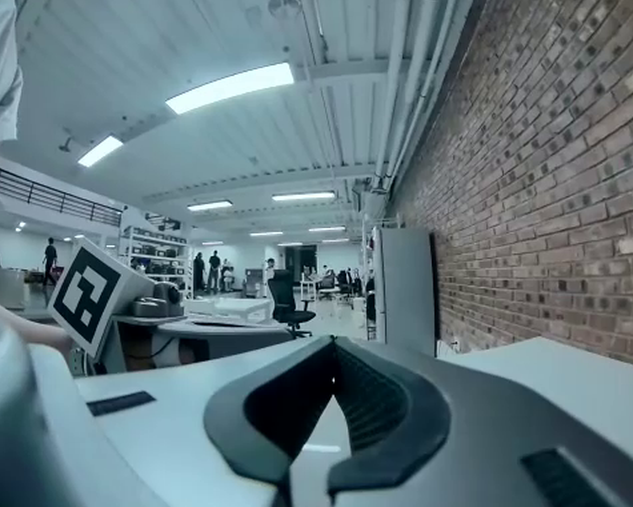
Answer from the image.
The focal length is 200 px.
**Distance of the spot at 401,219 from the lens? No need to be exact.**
10 ft

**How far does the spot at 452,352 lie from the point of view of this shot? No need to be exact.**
5 ft

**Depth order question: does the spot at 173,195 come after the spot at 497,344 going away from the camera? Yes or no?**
yes

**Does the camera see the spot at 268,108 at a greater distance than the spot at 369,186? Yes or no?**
no

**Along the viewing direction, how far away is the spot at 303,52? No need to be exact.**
4 ft

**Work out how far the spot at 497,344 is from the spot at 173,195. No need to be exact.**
18 ft

